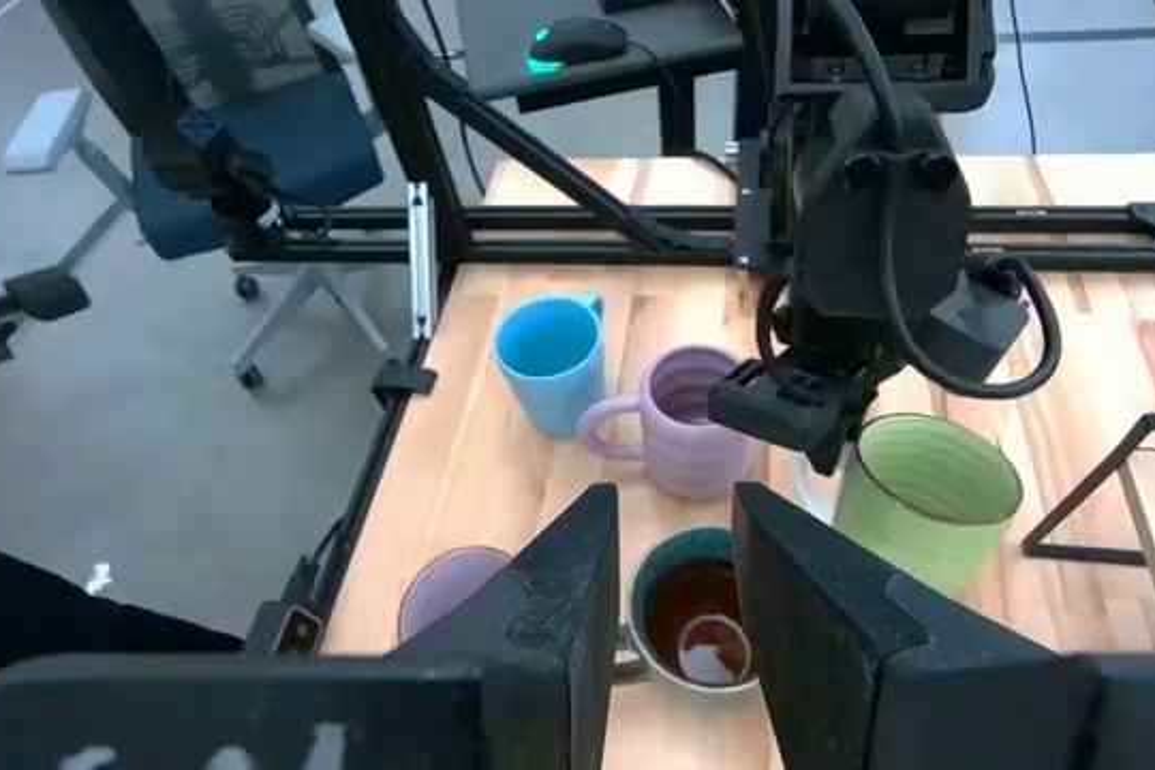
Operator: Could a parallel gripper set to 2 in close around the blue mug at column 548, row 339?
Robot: No.
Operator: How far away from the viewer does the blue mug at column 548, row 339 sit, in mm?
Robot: About 601 mm.
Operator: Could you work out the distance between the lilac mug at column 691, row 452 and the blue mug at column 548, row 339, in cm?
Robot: About 17.5 cm.
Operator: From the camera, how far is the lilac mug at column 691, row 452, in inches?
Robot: About 19.7 in.
